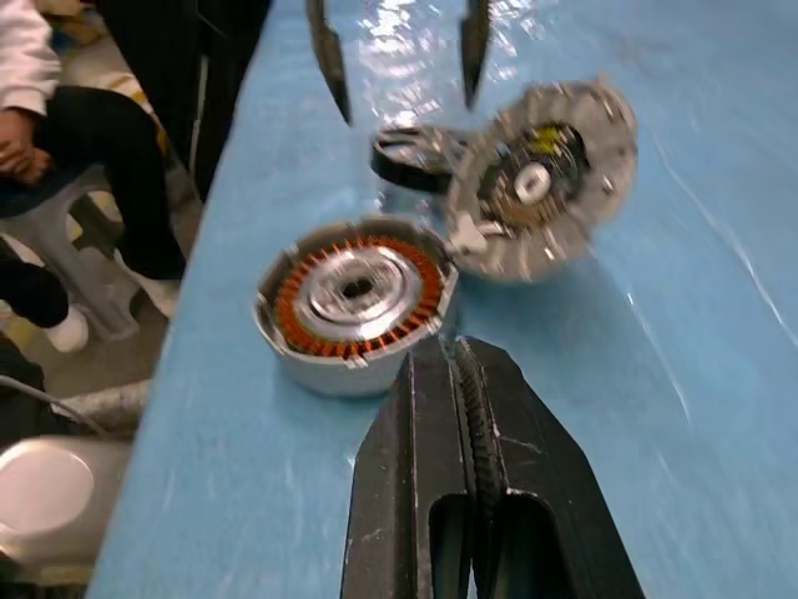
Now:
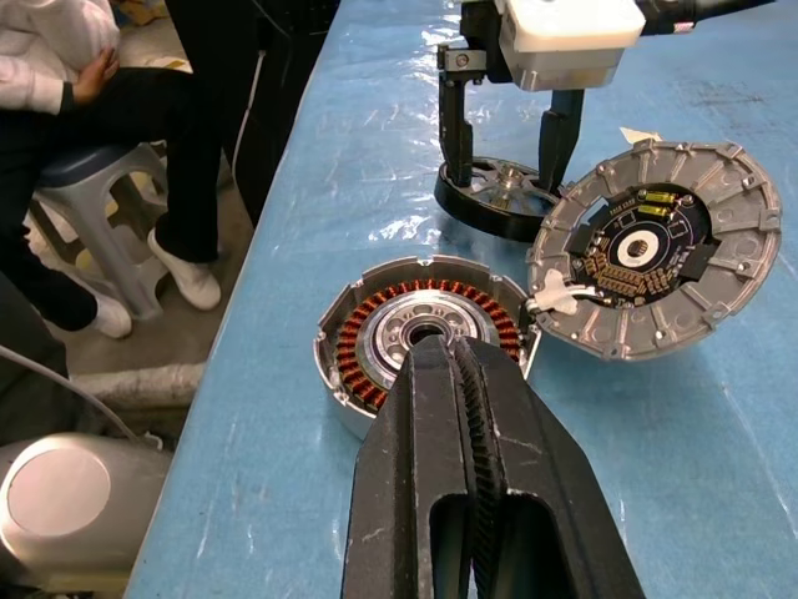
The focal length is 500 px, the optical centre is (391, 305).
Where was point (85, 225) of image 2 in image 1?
[48, 250]
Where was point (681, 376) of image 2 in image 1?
[594, 298]
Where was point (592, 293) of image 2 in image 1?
[498, 229]
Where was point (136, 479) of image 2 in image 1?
[118, 472]
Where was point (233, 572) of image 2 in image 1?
[198, 513]
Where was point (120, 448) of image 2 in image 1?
[99, 445]
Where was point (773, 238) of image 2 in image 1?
[632, 155]
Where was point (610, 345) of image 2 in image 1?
[515, 272]
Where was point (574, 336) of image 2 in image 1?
[485, 270]
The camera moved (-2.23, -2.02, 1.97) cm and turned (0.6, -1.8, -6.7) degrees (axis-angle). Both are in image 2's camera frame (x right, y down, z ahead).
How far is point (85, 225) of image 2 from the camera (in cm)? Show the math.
Same point in image 1: (48, 250)
Lens distortion: small
Corrected for the turn = (48, 250) rotated by (-0.6, 1.8, 6.7) degrees = (79, 218)
Shift in y = 218 - 225 = -7 px, too small to triangulate
Depth ~ 116.8 cm
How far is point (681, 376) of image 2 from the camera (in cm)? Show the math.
Same point in image 1: (594, 298)
Lens distortion: small
Corrected for the turn = (594, 298) rotated by (-0.6, 1.8, 6.7) degrees = (612, 328)
Shift in x = 612 - 681 = -69 px
Pixels from centre = 612 - 391 = 221 px
Depth = (focal length * move right - pixels from centre * move ahead) / shift = (500 * (-2.23) - 221 * 1.97) / (-69) = (-1115 - 435.37) / (-69) = -1550.37 / (-69) = 22.5 cm
